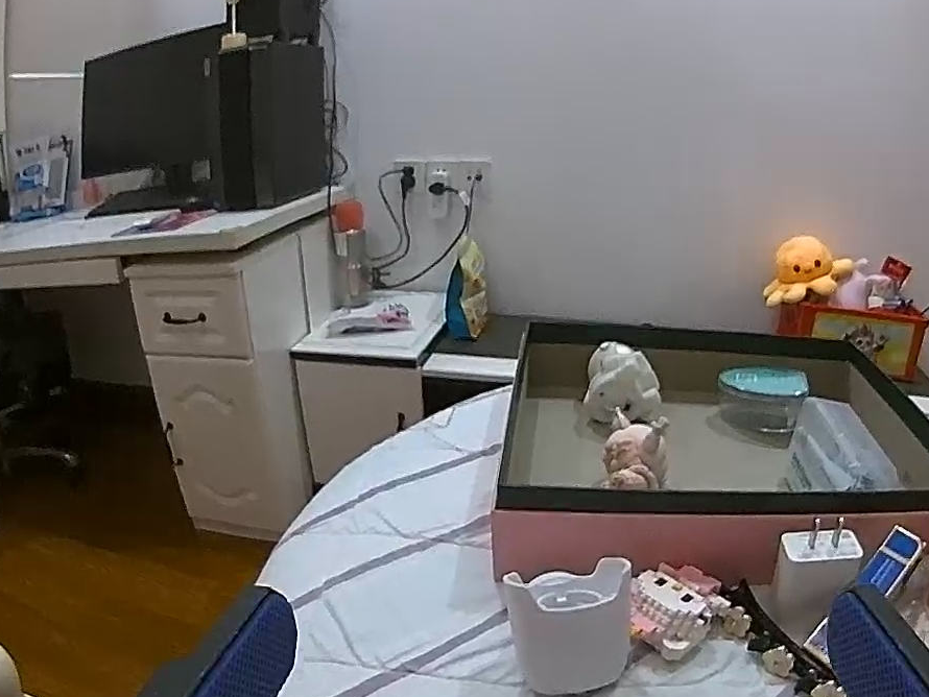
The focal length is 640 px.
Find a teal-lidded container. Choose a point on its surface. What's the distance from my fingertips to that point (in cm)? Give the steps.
Where the fingertips would meet: at (552, 572), depth ≈ 13.1 cm
Teal-lidded container: at (759, 399), depth ≈ 46.2 cm
Ahead = object depth − fingertip depth = 46.2 − 13.1 = 33.1 cm
Right of the fingertips ≈ 15.3 cm
Down from the fingertips ≈ -3.9 cm
Distance = √(ahead² + right² + down²) = √(33.1² + 15.3² + (-3.9)²) = 36.7 cm
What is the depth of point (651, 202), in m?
1.469
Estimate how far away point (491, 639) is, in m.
0.287
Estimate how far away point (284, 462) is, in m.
1.331
